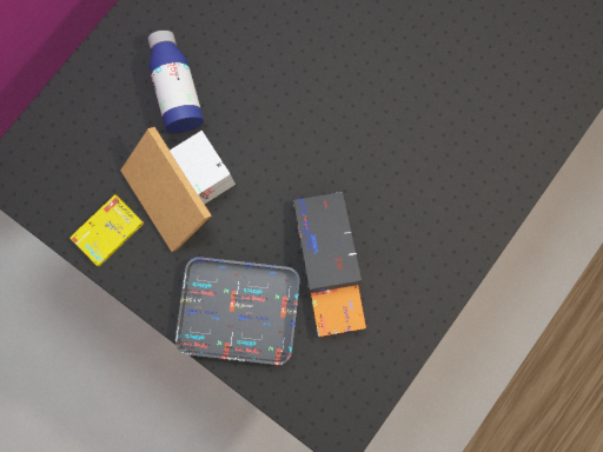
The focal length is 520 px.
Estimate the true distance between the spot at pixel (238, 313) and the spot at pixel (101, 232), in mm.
181
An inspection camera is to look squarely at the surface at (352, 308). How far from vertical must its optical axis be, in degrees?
0
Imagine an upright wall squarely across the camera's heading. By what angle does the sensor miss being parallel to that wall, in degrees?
83
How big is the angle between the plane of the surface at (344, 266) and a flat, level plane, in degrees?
13
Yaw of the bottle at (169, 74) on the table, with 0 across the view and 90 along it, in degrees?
74
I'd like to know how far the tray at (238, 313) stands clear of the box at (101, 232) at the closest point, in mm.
72
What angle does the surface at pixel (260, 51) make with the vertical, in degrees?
90
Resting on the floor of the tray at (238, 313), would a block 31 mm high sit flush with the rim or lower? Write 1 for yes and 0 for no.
0
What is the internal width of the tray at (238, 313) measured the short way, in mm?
102
